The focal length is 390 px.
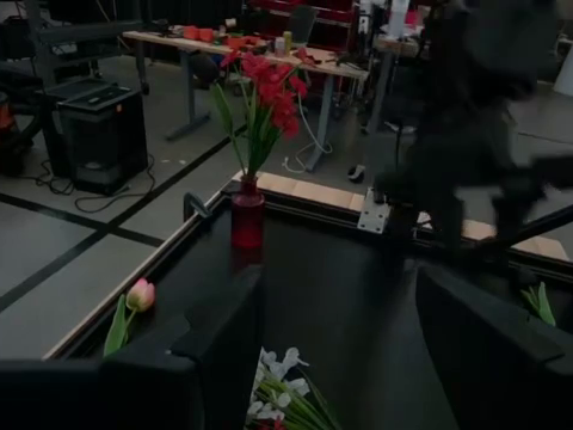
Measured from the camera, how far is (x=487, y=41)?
274mm

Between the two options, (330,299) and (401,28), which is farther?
(401,28)

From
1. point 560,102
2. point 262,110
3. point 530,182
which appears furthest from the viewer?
point 560,102

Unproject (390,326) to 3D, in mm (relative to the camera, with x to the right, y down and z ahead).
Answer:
(158, 168, 571)

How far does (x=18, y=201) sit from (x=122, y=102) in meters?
0.820

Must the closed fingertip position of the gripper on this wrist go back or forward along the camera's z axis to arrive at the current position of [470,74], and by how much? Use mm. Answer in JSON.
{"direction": "forward", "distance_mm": 184}

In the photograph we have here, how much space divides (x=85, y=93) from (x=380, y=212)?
220.0 cm

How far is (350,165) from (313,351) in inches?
109.07

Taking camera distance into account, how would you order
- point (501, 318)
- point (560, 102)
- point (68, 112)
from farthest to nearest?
point (560, 102)
point (68, 112)
point (501, 318)

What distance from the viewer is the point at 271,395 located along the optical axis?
41.9 centimetres

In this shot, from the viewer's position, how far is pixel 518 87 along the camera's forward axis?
0.928ft

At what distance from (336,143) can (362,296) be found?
10.006ft

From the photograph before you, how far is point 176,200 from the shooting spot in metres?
2.472

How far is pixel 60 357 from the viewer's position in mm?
474

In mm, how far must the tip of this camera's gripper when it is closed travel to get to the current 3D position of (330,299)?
519

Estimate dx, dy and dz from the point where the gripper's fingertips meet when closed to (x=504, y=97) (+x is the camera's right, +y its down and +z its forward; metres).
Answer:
(0.162, -0.117, 0.198)

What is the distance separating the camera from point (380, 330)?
562 mm

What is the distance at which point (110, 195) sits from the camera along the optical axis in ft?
8.009

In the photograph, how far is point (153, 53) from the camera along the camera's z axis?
5.095 m

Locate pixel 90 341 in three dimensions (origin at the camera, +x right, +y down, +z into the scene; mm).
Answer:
(-248, 160, 502)

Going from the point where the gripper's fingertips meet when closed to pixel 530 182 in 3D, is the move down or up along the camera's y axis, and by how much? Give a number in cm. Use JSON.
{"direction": "up", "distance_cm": 4.7}

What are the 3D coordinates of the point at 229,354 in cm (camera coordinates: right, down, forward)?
(-1.0, 2.6, 7.2)

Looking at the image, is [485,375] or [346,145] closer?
[485,375]

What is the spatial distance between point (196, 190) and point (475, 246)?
2.131 meters

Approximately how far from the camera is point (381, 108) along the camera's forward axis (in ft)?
9.413

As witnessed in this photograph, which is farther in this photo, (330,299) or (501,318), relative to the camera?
(330,299)

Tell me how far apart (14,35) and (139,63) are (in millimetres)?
1040
